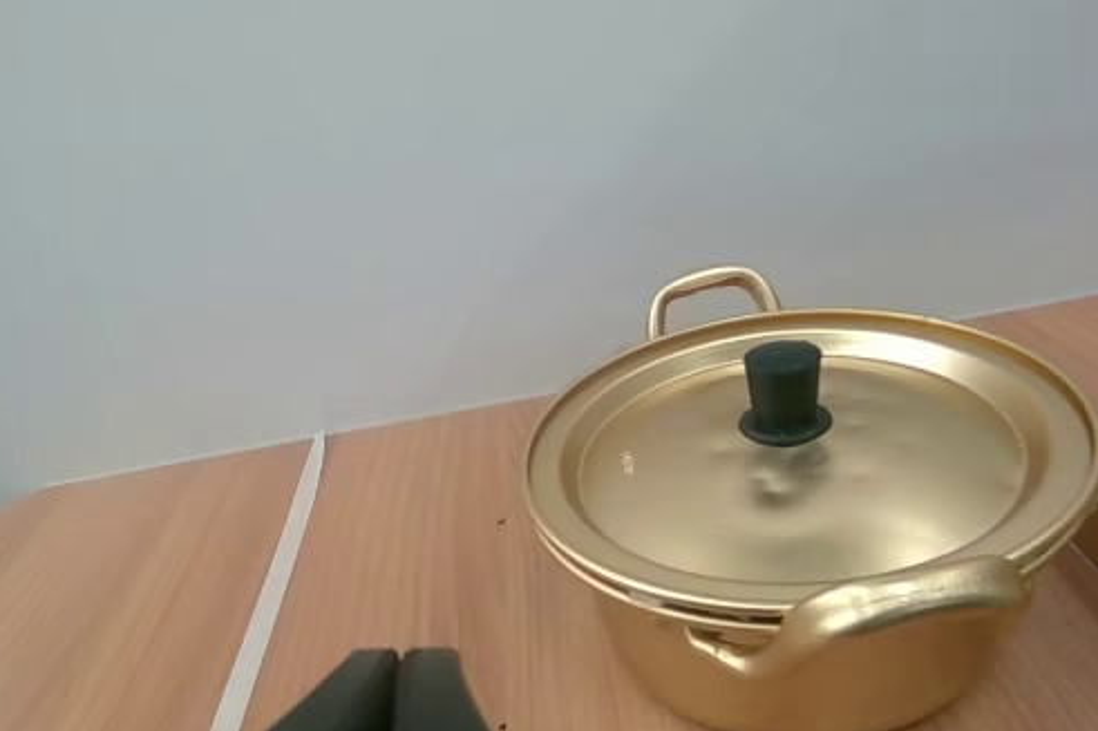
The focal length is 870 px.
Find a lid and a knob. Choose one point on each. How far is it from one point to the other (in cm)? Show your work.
Lid: at (875, 468), depth ~ 24.8 cm
Knob: at (783, 392), depth ~ 25.8 cm
Gap across the image ~ 3.3 cm
Depth gap = 25.8 - 24.8 = 1.0 cm
Total distance = sqrt(gap across the image**2 + depth gap**2) = sqrt(3.3**2 + 1.0**2) = 3.4 cm
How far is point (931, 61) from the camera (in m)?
0.399
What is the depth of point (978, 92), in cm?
40.7
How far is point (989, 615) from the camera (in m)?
0.193
